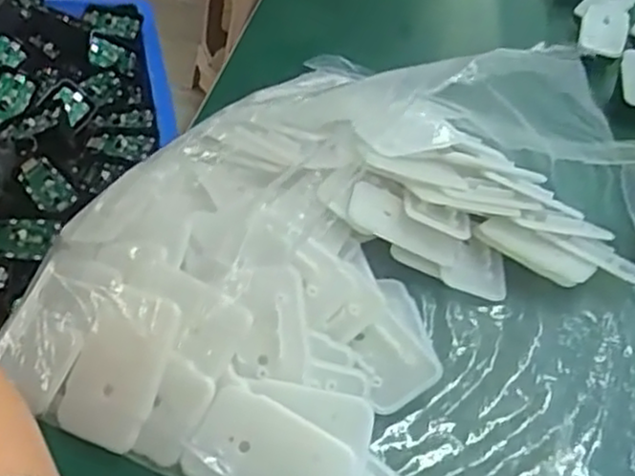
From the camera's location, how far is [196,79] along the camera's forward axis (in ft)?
5.907

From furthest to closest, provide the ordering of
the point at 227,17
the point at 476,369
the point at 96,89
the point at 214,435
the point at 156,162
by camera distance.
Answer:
the point at 227,17
the point at 96,89
the point at 156,162
the point at 476,369
the point at 214,435

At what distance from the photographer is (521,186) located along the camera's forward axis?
44.5 centimetres

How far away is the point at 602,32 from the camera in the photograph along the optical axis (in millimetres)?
642

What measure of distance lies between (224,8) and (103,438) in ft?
4.726

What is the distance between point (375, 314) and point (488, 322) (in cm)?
6.9

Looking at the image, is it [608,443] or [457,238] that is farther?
[457,238]

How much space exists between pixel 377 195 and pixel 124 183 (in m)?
0.145

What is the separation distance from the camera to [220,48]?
172.7 centimetres

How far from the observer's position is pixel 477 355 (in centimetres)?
37.8

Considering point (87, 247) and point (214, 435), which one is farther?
point (87, 247)

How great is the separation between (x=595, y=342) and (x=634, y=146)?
11.5cm

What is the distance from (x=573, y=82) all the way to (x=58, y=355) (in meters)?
0.281

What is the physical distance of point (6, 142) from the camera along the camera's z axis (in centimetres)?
65.3

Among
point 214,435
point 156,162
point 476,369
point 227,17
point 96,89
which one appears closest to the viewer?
point 214,435

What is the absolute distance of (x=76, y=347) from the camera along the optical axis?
0.341 meters

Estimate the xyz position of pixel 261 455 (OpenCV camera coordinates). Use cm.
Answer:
(-2.4, 9.2, 31.1)

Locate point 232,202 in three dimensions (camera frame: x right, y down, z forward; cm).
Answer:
(-4.6, -2.0, 40.4)

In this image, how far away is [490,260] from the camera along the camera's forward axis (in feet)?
1.400

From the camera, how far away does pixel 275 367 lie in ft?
1.116

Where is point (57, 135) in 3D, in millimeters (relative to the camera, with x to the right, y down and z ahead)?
(-229, -91, 650)

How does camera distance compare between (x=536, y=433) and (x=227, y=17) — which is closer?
(x=536, y=433)

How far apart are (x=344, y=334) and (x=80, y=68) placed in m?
0.560
